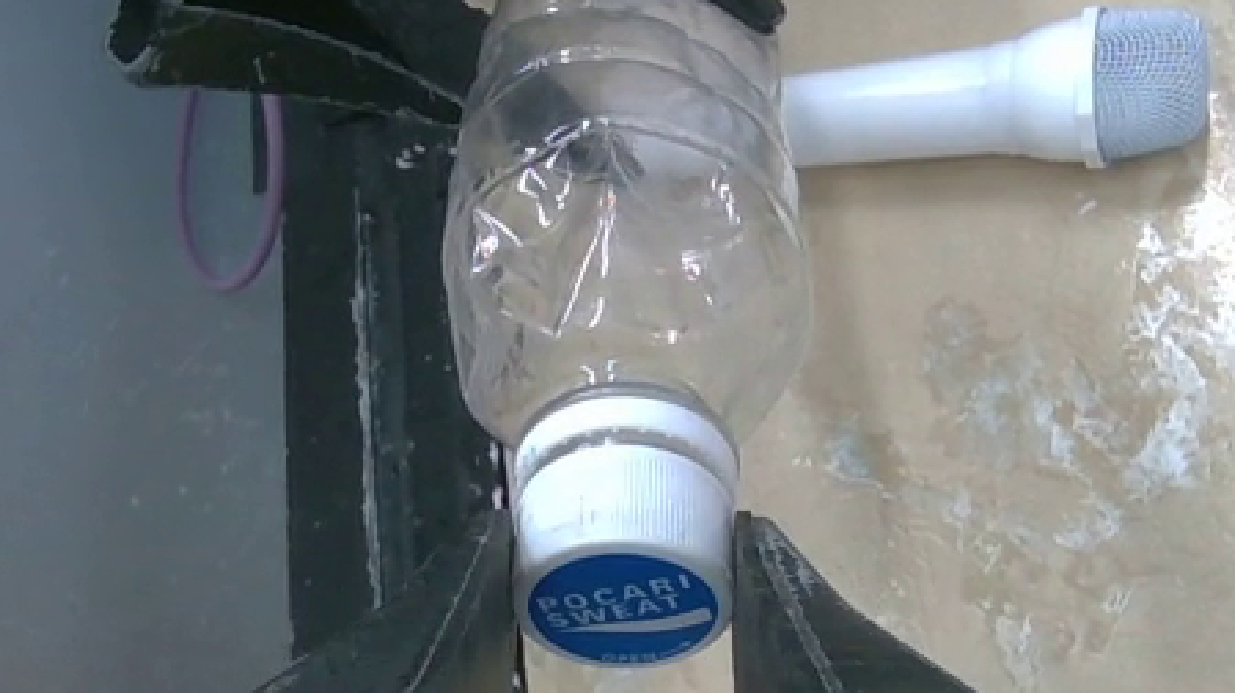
Looking at this photo, what's the depth of the white microphone (cm)?

32.0

Estimate depth: the round white cap at (x=625, y=477). I need it in cm.

13.6

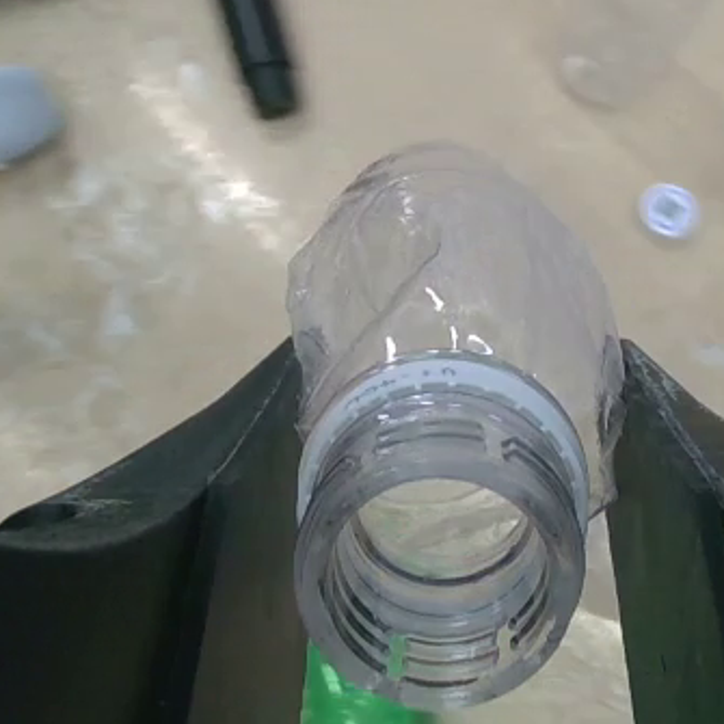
Looking at this photo, what's the depth of the white cap at (x=666, y=206) (cm)?

44.7

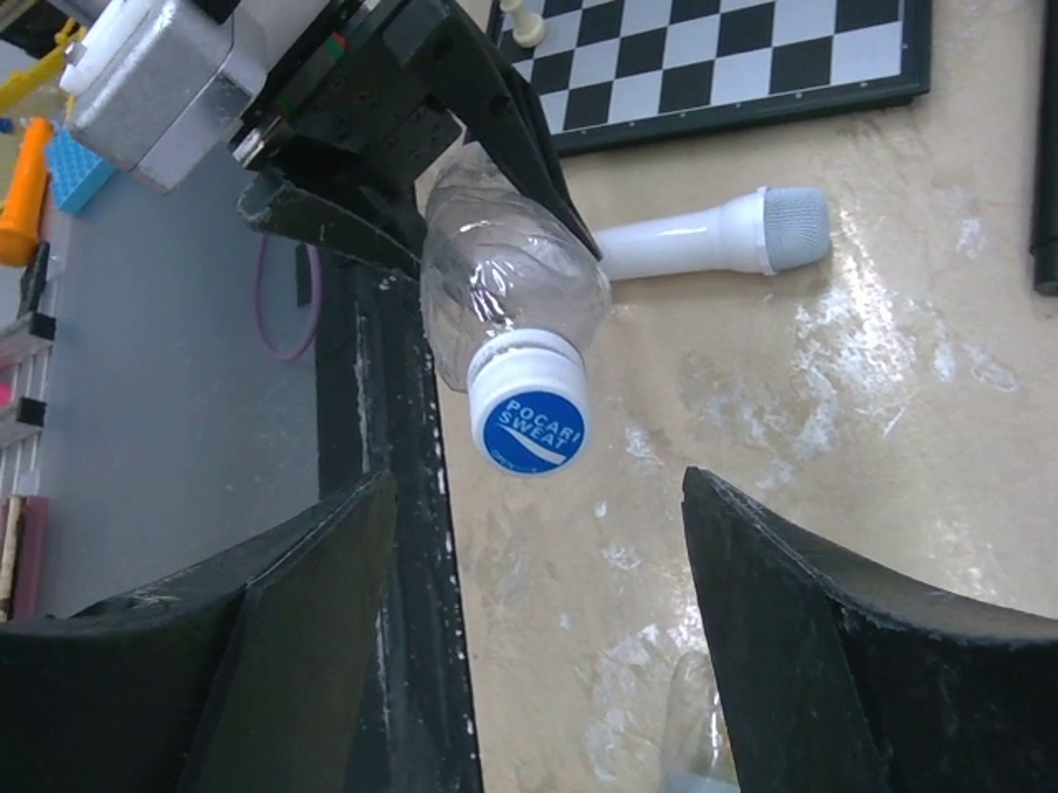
Looking at this photo, what's the depth of the white microphone (cm)?

34.8

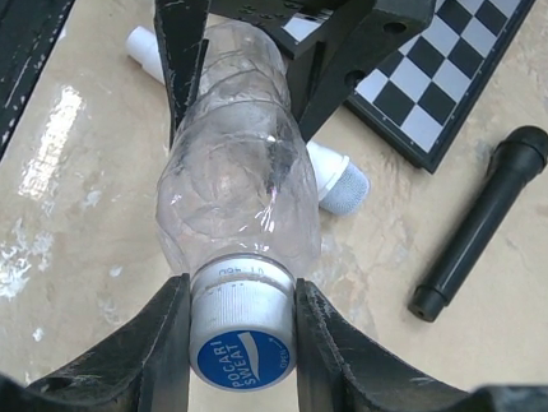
Looking at this photo, what's the depth of the white microphone at (x=343, y=185) (cm)?

40.6

